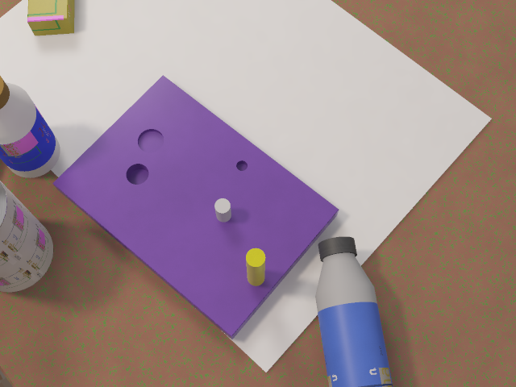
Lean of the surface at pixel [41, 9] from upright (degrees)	90°
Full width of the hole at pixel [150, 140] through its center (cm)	2.3 cm
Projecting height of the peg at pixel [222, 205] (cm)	2.3 cm
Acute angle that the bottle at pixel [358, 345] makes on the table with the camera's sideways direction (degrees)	83°
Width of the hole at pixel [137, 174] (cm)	2.0 cm
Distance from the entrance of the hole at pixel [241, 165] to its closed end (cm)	0.7 cm
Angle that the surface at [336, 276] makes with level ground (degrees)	30°
